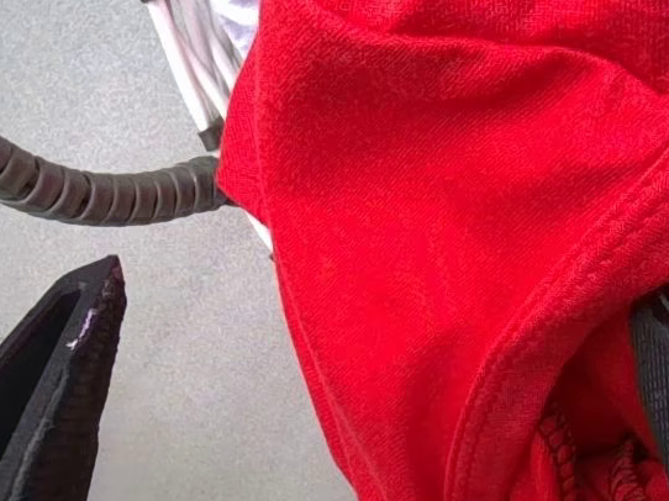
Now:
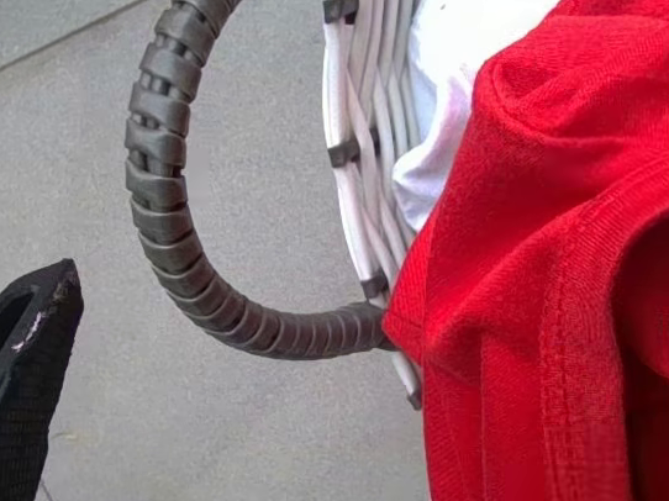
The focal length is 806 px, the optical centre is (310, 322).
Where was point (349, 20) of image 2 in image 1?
out of view
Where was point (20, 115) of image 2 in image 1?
out of view
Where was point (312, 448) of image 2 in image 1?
[255, 326]
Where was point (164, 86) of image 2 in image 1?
out of view
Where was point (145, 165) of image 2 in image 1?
out of view
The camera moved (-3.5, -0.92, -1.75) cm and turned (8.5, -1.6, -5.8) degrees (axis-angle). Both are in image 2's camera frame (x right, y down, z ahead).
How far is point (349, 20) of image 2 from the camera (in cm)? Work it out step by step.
In image 1: out of view, so can't triangulate
Depth by eye ≈ 21.3 cm
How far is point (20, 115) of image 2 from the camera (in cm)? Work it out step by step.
In image 1: out of view, so can't triangulate
Depth by eye ≈ 64.7 cm
